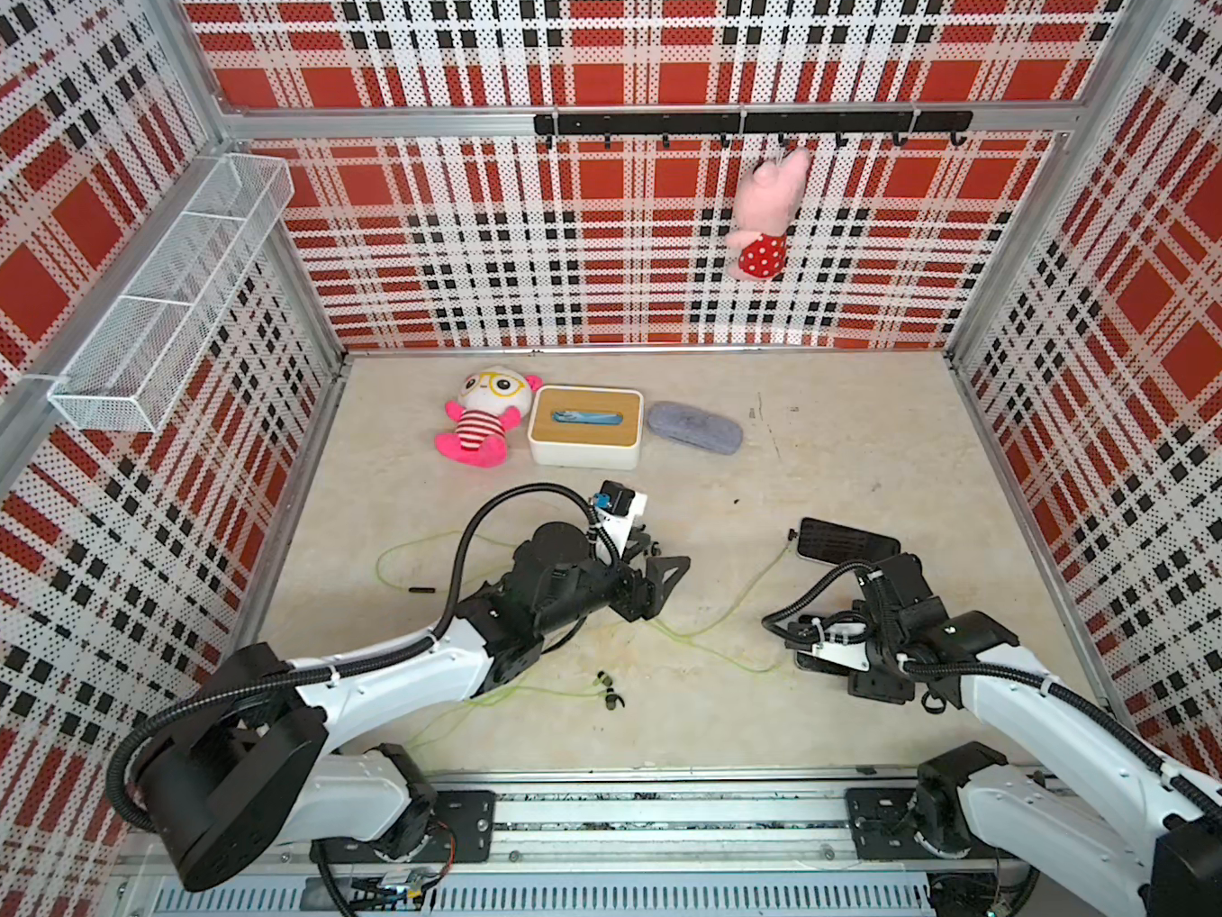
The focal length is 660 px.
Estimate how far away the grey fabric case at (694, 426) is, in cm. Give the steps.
Real span ≈ 16.3 cm
Edge pixels: (646, 414), (742, 438)
Span in pixels = √((742 − 646)² + (438 − 414)²) = 99 px
Depth = focal length × real span / span in pixels = 660 × 16.3 / 99 = 108.7 cm
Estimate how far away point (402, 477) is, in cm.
107.1
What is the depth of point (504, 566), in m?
0.96
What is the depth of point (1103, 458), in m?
0.91
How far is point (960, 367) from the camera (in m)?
1.26
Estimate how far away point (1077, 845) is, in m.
0.52
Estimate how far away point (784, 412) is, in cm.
115.2
